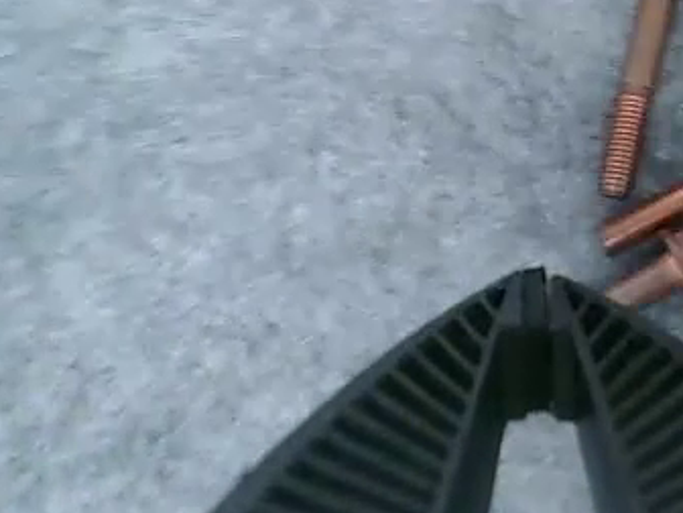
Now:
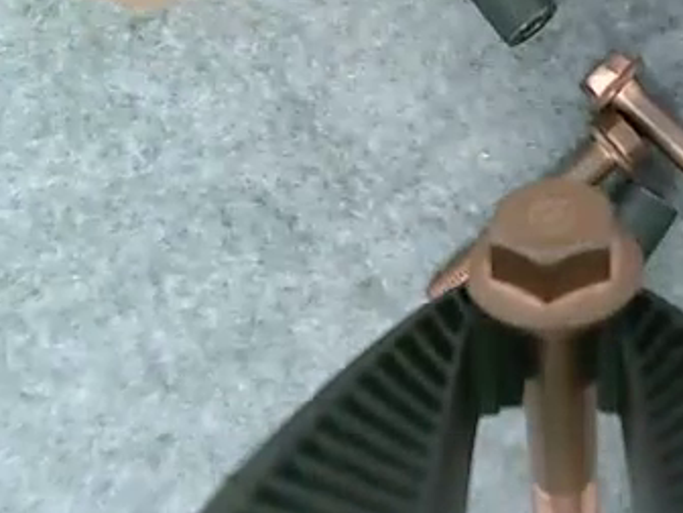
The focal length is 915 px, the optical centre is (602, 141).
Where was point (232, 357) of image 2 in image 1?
[369, 254]
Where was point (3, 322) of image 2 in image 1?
[141, 161]
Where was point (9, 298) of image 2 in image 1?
[154, 139]
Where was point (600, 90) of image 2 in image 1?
out of view
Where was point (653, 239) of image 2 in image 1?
out of view
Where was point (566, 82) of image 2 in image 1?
out of view
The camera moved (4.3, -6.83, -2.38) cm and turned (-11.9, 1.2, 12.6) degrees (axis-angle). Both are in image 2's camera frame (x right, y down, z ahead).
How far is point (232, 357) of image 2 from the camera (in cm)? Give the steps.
In image 1: (369, 254)
Lens distortion: small
Corrected for the turn = (369, 254) rotated by (11.9, -1.2, -12.6) degrees = (360, 115)
Parallax in y = 115 - 357 = -242 px
Pixels from centre = 115 - 141 = -26 px
Depth = (focal length * move down - pixels from centre * move ahead) / parallax = (915 * (-6.83) - (-26) * (-2.38)) / (-242) = (-6249.45 - 61.88) / (-242) = -6311.33 / (-242) = 26.1 cm
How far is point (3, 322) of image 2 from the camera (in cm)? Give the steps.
In image 1: (141, 161)
Lens distortion: small
Corrected for the turn = (141, 161) rotated by (11.9, -1.2, -12.6) degrees = (109, 75)
Parallax in y = 75 - 322 = -247 px
Pixels from centre = 75 - 141 = -66 px
Depth = (focal length * move down - pixels from centre * move ahead) / parallax = (915 * (-6.83) - (-66) * (-2.38)) / (-247) = (-6249.45 - 157.08) / (-247) = -6406.53 / (-247) = 25.9 cm
